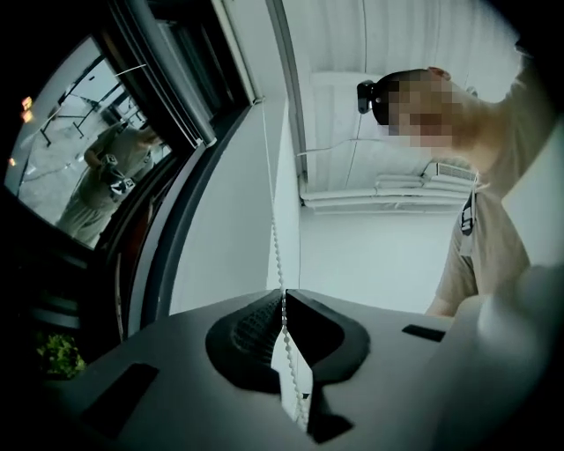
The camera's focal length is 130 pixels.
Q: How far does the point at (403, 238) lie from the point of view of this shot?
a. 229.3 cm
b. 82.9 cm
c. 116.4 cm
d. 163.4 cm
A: d. 163.4 cm
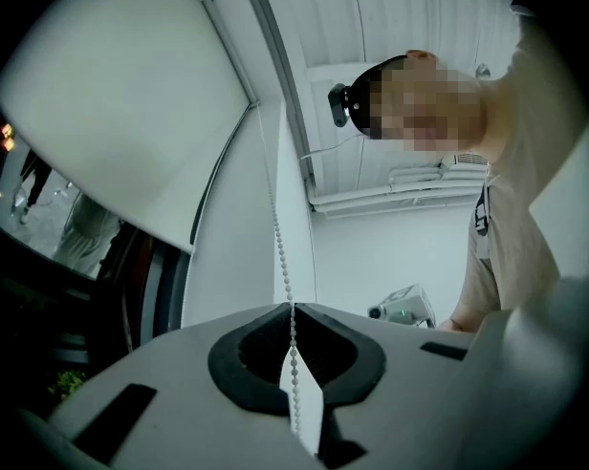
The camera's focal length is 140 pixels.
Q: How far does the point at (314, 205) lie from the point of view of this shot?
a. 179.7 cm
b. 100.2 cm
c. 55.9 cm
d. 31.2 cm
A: a. 179.7 cm
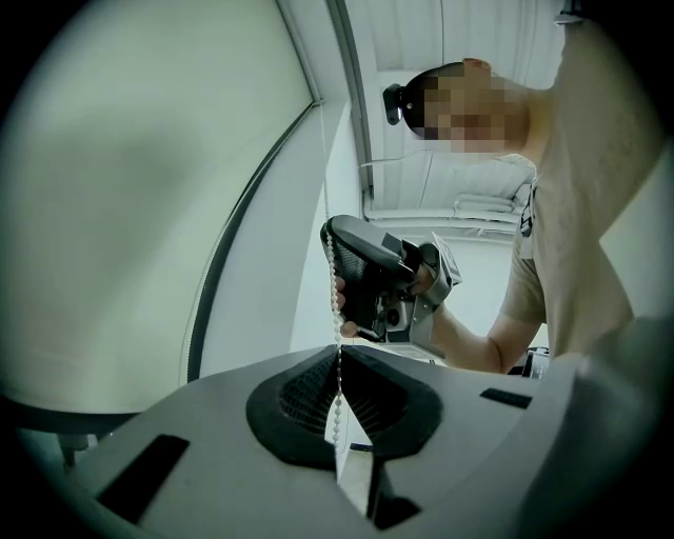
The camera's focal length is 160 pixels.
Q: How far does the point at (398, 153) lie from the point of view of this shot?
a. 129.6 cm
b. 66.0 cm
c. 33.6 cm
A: a. 129.6 cm
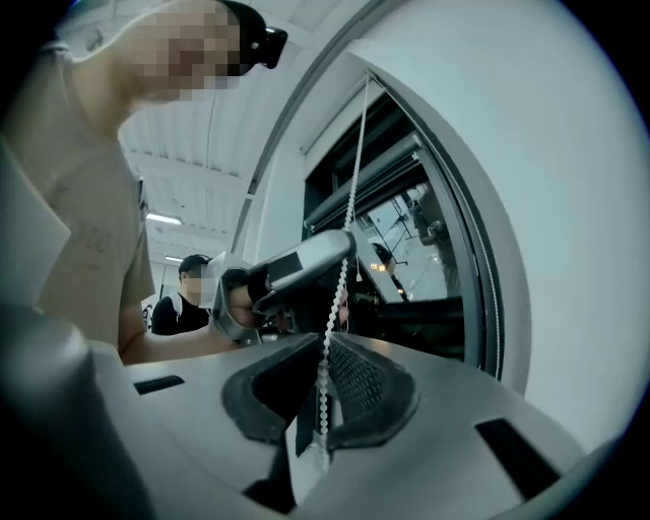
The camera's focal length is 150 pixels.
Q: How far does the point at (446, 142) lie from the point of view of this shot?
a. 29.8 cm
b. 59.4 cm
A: a. 29.8 cm
